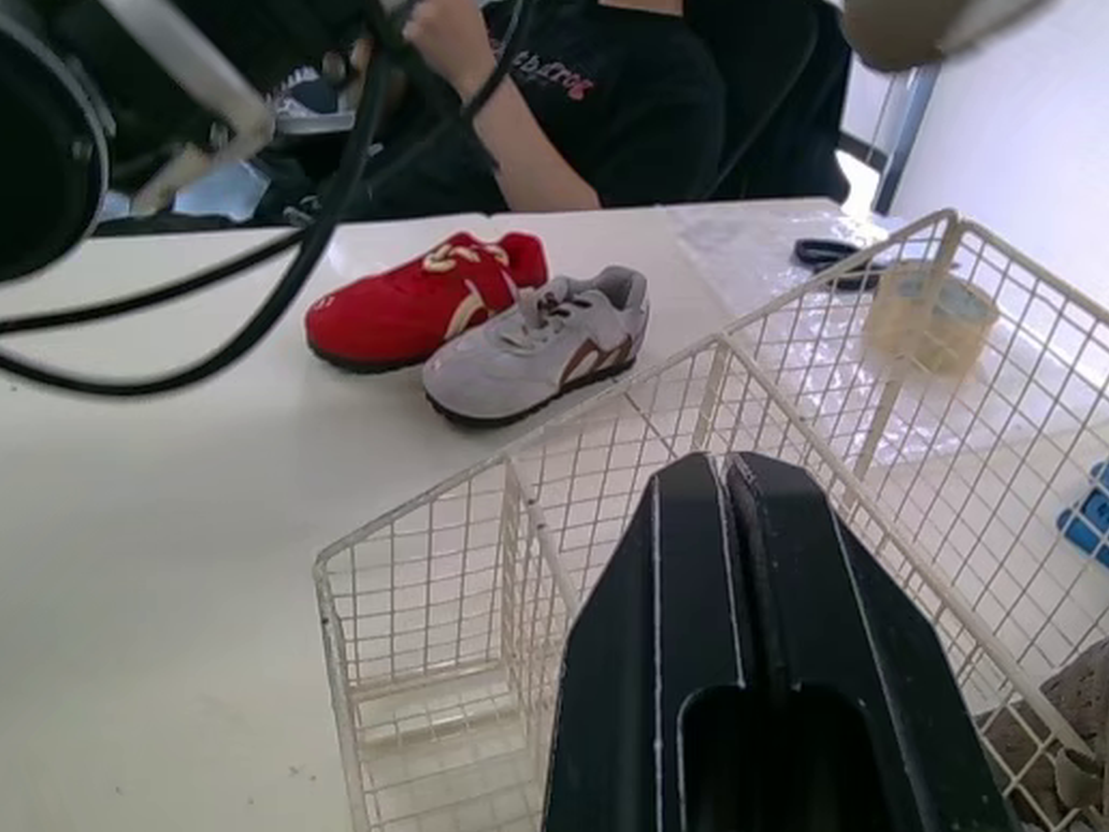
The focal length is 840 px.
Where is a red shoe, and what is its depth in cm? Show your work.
Location: (381, 323)
Endpoints: (318, 355), (542, 250)
Apparent size = √((542 - 318)² + (355 - 250)²) = 247 px
Actual size ≈ 16.4 cm
Depth = focal length × actual size / apparent size = 840 × 16.4 / 247 = 55.8 cm
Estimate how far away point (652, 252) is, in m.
0.73
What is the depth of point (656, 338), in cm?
62.8
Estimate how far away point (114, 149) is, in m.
0.20
